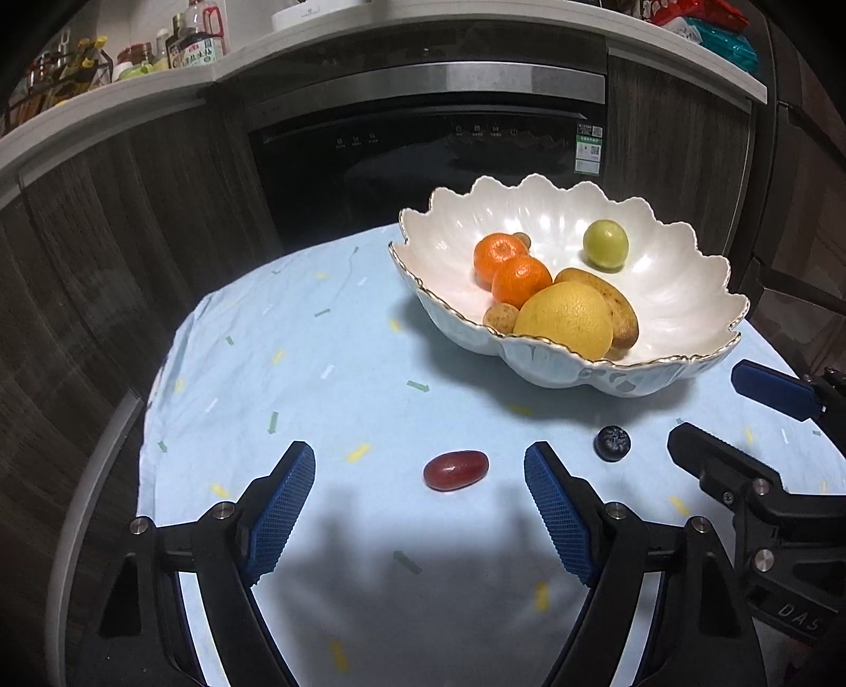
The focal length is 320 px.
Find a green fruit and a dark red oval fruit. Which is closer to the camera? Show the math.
Green fruit: at (606, 242), depth ≈ 25.0 cm
Dark red oval fruit: at (450, 471), depth ≈ 15.4 cm
Depths: 15.4 < 25.0
Closer to the camera: dark red oval fruit
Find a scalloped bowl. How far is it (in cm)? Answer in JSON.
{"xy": [688, 316], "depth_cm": 19.7}
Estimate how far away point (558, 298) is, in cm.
16.4
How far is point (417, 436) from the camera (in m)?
0.18
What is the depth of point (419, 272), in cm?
21.8
